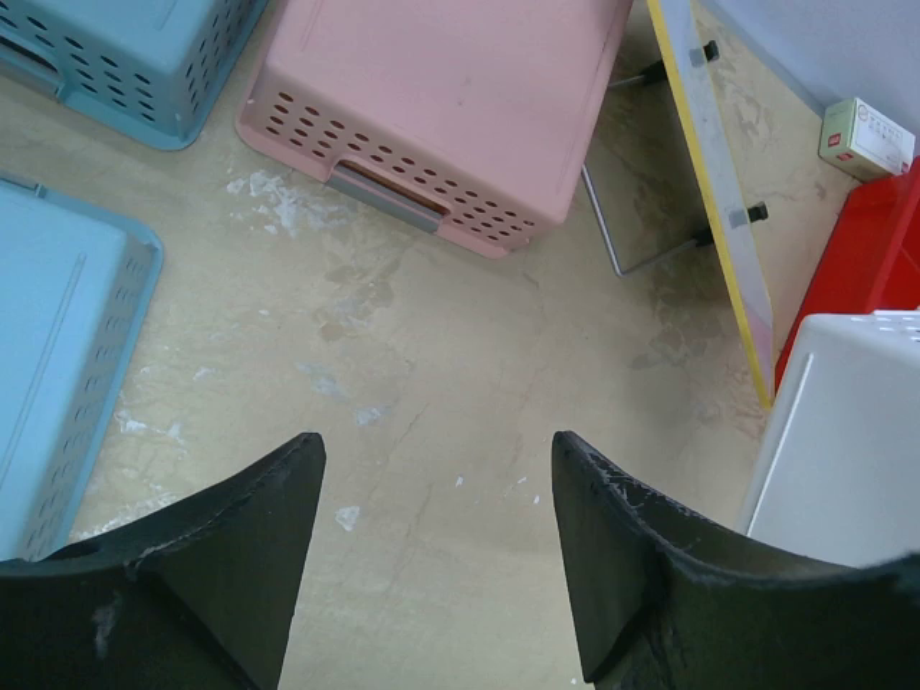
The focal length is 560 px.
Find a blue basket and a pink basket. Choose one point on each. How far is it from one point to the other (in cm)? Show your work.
Blue basket: at (81, 265), depth ≈ 24.0 cm
Pink basket: at (452, 108), depth ≈ 31.2 cm
Difference in the image plane ≈ 18.7 cm
Depth difference = 31.2 - 24.0 = 7.2 cm
Total distance = sqrt(difference in the image plane^2 + depth difference^2) = sqrt(18.7^2 + 7.2^2) = 20.0 cm
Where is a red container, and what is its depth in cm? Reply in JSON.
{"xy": [867, 272], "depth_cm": 52.5}
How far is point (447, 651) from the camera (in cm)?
41.6
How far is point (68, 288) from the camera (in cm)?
23.8
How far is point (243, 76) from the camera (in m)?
0.345
